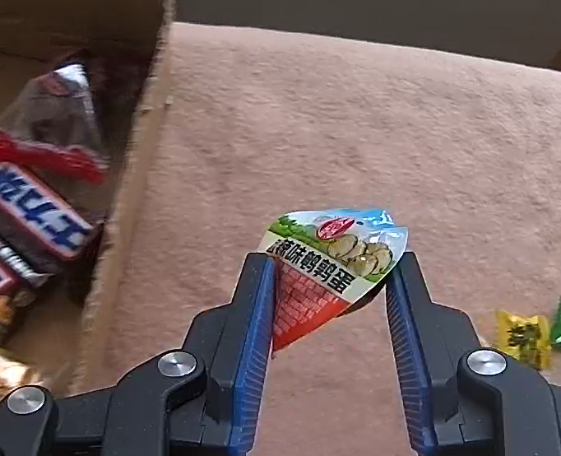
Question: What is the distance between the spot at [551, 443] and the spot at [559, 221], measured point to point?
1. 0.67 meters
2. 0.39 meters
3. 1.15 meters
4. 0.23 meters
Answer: 4

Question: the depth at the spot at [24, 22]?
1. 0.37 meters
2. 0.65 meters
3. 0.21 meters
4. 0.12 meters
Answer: 3

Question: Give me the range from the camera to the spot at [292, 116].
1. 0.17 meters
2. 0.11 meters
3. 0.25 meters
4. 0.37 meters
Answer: 3

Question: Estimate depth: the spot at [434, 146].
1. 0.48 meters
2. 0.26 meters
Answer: 2

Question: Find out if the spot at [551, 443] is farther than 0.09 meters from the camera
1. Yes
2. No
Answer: 2

